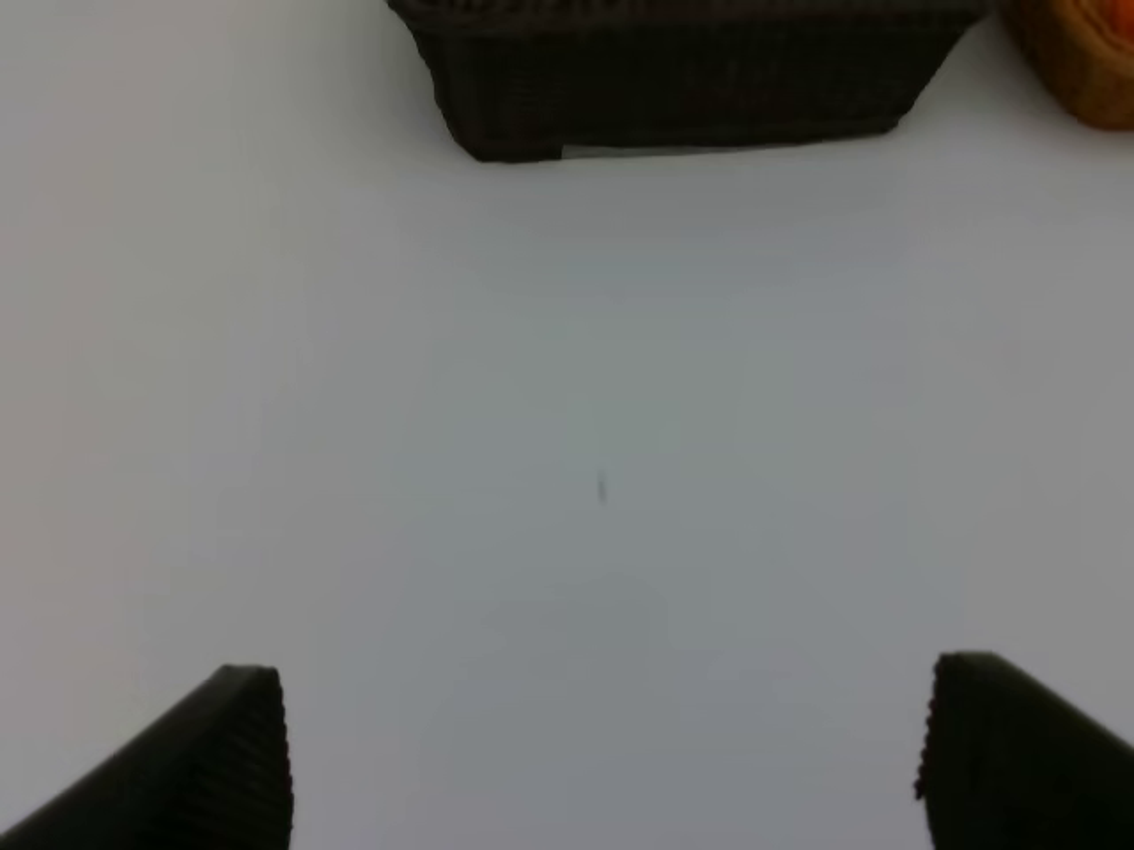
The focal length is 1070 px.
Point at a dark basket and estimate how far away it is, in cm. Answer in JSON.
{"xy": [683, 80], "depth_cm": 52.1}
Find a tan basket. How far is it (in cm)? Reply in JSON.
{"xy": [1081, 62], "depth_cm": 57.7}
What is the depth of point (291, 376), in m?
0.475
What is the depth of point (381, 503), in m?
0.440
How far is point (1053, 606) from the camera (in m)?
0.430
